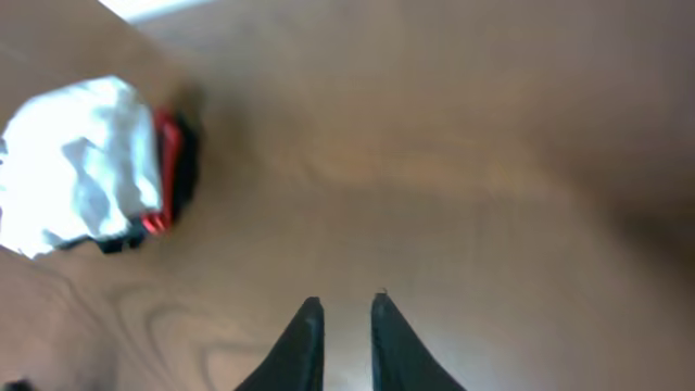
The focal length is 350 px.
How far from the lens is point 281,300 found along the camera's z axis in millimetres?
348

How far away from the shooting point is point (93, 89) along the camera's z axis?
459 mm

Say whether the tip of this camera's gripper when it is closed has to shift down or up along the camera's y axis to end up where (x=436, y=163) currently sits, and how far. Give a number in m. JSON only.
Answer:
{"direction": "up", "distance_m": 0.062}

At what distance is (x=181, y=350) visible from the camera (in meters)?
0.393

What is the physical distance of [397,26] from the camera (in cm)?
39.4

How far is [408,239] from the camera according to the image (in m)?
0.303

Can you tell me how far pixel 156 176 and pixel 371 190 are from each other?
0.279m

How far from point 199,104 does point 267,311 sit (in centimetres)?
35.8

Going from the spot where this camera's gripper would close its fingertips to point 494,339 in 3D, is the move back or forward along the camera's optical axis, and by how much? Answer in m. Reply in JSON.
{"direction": "forward", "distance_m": 0.151}

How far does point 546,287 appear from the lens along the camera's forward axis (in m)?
0.242

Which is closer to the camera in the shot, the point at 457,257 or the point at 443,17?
the point at 457,257

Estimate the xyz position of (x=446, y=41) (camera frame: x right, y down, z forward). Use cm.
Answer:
(10.3, -15.3, 35.3)

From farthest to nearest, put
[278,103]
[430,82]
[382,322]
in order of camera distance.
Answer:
[278,103]
[430,82]
[382,322]

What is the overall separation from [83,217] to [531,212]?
0.456 meters

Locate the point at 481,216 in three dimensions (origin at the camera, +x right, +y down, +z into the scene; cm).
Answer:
(10.9, 1.8, 27.9)

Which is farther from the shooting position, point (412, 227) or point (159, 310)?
point (159, 310)

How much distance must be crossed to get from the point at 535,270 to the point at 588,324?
0.141 feet

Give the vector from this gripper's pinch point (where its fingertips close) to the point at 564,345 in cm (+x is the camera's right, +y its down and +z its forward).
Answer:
(14.2, 6.3, 13.1)

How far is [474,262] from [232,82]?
42.7cm

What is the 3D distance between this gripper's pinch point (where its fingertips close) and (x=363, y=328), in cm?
21.7

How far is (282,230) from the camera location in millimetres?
377

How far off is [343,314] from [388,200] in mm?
109

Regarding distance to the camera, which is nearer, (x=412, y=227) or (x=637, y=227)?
(x=637, y=227)

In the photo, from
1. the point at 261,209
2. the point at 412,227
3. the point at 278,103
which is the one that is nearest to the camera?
the point at 412,227

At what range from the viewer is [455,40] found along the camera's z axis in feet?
1.143

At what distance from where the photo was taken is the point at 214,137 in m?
0.499

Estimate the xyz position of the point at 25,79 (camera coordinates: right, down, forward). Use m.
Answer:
(-0.727, -0.261, 0.797)
